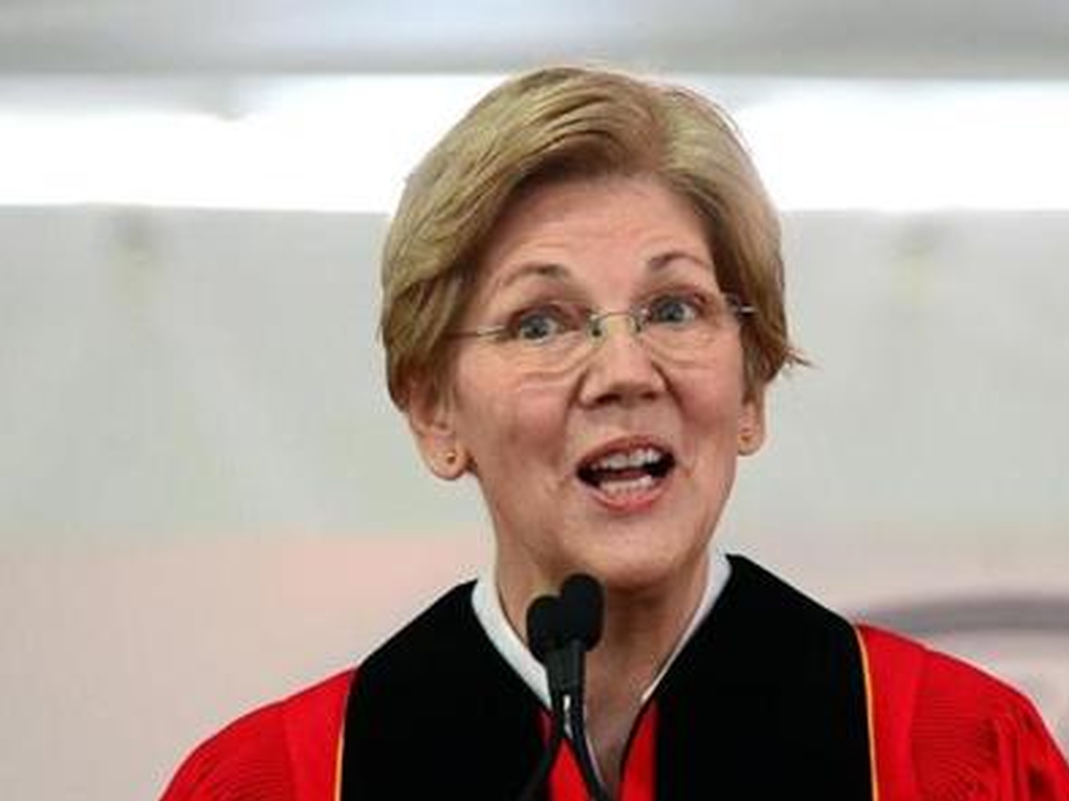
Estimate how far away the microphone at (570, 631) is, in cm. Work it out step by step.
Edge pixels: (572, 575), (572, 702)
Real size across the line of sight ~ 5.3 cm
Size in the image = 702 - 575 = 127 px
Focal length ~ 11660 px
Distance from the camera = focal length * real size / size in the image = 11660 * 5.3 / 127 = 486.6 cm
